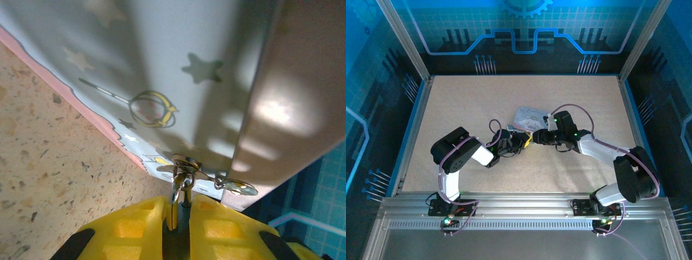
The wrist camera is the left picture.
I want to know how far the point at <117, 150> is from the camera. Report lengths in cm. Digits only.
11.4
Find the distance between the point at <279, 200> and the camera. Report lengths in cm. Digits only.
60.2
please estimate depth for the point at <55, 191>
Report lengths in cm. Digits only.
8.0
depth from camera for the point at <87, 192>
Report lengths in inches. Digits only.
3.9
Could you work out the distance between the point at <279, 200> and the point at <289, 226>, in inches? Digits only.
2.8
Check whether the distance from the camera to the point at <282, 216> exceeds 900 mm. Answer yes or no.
no
